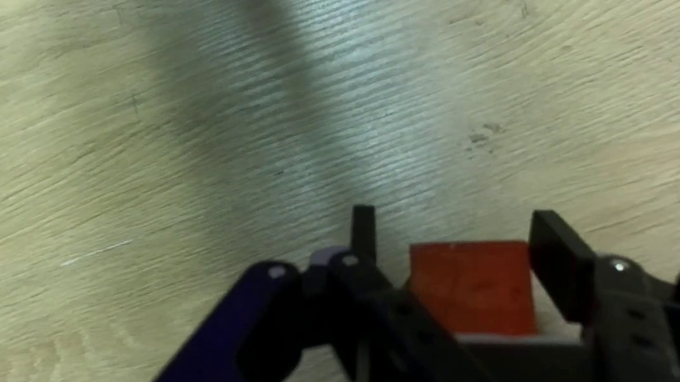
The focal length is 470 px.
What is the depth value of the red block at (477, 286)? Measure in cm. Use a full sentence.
By my estimate, the red block at (477, 286) is 16.2 cm from the camera.
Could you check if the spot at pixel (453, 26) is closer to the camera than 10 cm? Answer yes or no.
no
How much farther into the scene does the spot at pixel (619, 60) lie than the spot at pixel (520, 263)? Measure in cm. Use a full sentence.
Taking the spot at pixel (520, 263) as the reference, the spot at pixel (619, 60) is farther away by 8.6 cm.
